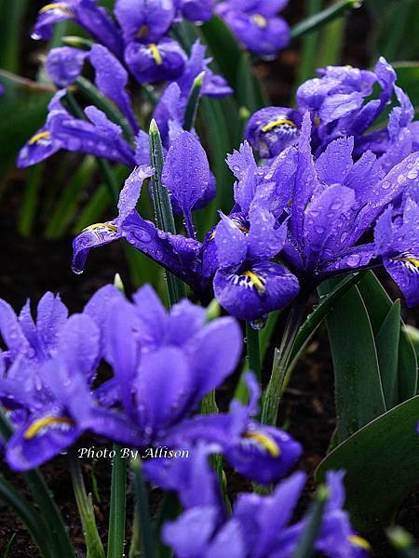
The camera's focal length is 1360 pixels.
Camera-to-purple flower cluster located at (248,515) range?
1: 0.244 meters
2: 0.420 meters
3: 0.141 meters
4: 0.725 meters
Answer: 2: 0.420 meters
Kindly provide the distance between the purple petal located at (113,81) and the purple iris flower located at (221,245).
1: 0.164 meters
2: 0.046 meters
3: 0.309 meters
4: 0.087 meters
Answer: 1: 0.164 meters
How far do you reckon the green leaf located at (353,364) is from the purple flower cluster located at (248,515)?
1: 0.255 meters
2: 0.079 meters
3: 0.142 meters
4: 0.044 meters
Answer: 3: 0.142 meters
